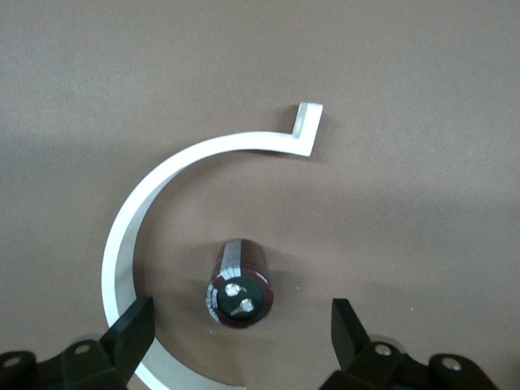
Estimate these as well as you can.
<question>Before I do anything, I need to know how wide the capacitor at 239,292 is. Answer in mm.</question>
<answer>Roughly 28 millimeters.</answer>
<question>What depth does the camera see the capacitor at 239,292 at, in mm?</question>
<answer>Roughly 134 millimeters.</answer>
